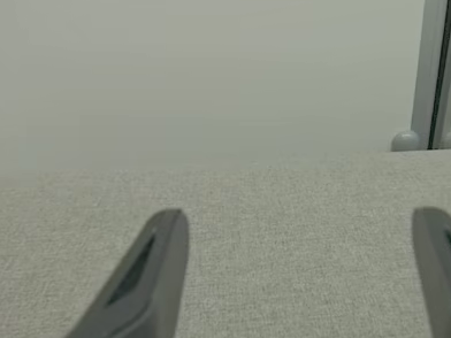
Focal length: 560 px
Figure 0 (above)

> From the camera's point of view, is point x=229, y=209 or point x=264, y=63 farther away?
point x=264, y=63
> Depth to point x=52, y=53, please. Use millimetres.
approx. 740 mm
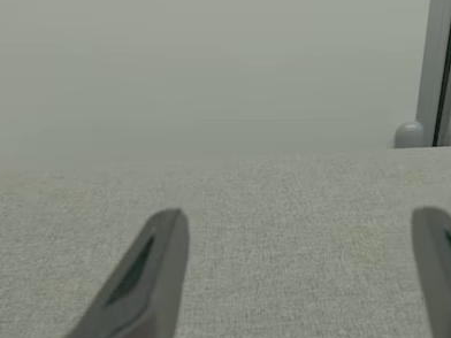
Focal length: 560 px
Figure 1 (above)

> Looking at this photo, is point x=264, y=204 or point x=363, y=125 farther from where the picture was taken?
point x=363, y=125
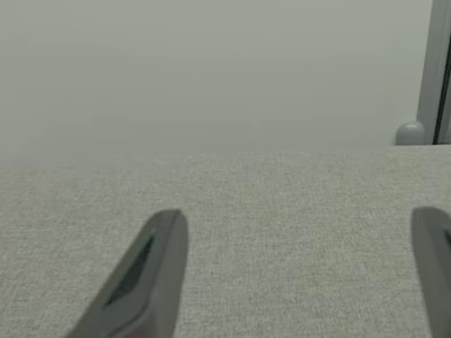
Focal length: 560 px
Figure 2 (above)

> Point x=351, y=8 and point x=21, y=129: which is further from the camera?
point x=21, y=129
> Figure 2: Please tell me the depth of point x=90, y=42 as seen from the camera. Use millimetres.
approx. 714 mm
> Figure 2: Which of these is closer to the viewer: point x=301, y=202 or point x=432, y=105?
point x=301, y=202
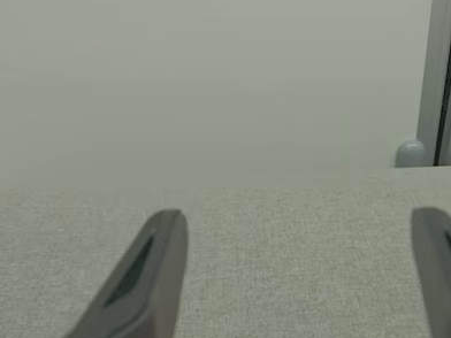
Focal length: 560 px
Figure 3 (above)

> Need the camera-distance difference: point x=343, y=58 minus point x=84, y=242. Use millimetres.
approx. 336 mm
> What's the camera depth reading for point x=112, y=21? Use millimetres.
approx. 682 mm
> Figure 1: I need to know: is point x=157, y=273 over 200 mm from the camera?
no
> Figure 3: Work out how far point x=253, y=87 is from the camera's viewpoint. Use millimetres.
approx. 710 mm
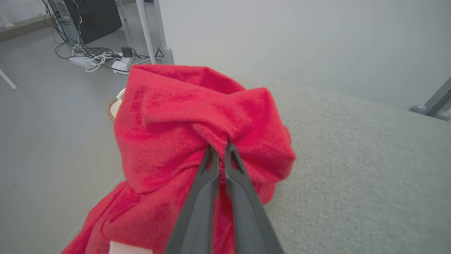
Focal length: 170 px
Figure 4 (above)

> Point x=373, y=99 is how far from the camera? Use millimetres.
approx. 565 mm
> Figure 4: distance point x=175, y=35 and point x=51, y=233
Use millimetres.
approx. 794 mm
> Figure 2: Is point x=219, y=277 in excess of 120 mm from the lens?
yes
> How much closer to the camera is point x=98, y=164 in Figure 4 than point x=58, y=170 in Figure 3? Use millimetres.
151 mm
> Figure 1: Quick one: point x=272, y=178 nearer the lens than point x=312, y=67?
yes
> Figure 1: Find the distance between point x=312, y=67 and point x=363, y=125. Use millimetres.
approx. 110 mm
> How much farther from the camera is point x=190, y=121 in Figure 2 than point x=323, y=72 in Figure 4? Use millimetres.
180 mm
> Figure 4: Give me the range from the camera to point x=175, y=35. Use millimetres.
approx. 717 mm
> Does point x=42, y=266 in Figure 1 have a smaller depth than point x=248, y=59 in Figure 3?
yes
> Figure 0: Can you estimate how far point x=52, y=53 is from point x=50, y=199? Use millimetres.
approx. 370 mm
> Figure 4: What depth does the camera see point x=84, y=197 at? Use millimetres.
approx. 539 mm
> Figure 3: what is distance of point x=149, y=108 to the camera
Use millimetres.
approx. 730 mm
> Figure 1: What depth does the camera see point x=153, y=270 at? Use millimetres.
approx. 89 mm
